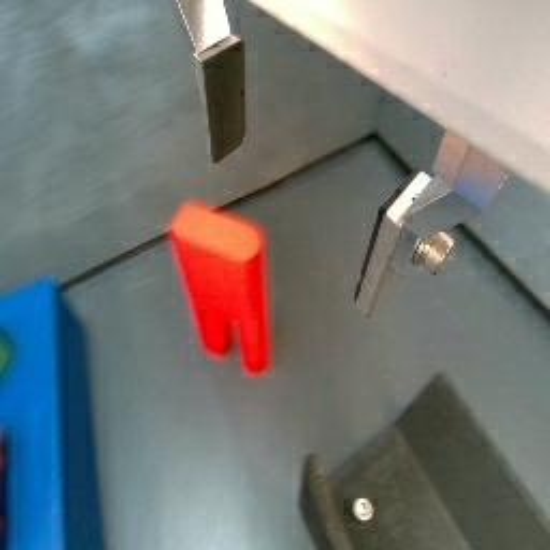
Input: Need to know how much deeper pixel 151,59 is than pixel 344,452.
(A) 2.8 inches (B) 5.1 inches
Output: A
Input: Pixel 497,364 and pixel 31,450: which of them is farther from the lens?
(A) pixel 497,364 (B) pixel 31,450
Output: A
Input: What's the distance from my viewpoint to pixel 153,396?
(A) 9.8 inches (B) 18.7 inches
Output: A
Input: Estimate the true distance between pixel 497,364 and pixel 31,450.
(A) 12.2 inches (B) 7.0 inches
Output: A
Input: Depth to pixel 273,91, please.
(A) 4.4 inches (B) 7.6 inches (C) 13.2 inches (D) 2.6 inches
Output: C
